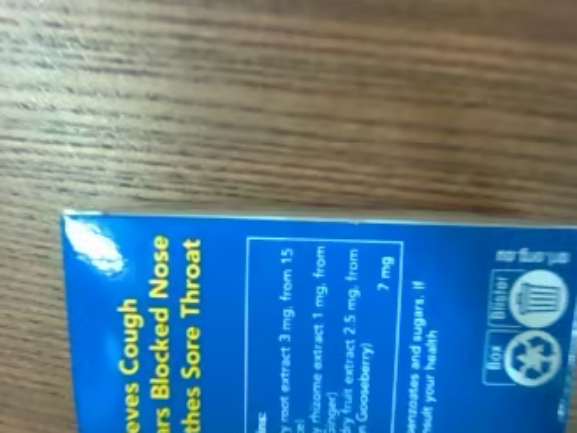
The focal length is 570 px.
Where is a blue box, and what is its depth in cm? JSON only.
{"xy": [324, 359], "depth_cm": 8.9}
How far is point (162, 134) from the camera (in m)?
0.12
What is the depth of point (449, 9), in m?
0.11
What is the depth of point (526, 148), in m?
0.11
